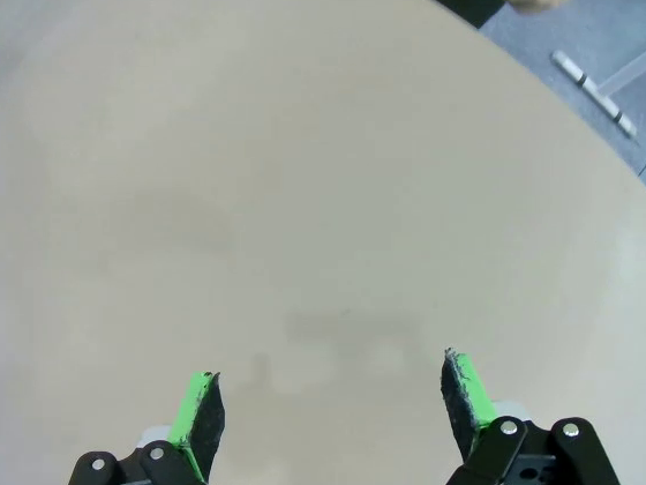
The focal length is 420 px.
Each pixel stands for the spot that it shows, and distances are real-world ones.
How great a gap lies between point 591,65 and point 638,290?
1.649 meters

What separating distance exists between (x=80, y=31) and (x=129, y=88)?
8.5cm

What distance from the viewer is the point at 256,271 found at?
0.259 meters

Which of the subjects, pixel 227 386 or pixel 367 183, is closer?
pixel 227 386

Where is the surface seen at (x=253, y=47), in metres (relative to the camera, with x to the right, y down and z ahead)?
(-0.053, -0.145, 0.285)

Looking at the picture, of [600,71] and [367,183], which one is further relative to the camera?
[600,71]

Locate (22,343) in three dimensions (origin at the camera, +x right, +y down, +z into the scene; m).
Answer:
(-0.210, 0.068, 0.231)

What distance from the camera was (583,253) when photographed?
293mm

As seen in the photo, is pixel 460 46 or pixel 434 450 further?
pixel 460 46

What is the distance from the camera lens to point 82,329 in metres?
0.239

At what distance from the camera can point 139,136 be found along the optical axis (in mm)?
264

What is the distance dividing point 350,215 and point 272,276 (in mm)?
64

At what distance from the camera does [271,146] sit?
274 millimetres

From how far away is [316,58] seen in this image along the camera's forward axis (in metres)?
0.290

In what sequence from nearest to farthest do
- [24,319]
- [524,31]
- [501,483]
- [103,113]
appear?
[501,483]
[24,319]
[103,113]
[524,31]

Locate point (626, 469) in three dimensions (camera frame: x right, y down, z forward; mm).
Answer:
(281, 209, 269)

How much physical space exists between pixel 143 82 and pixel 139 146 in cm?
5.1

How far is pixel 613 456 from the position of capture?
269mm

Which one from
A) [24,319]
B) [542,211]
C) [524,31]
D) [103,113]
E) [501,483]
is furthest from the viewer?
[524,31]

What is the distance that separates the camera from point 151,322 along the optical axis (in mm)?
246

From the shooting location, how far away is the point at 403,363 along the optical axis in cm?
26.1

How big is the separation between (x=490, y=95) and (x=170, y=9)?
0.877 ft

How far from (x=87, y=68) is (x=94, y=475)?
0.974 feet
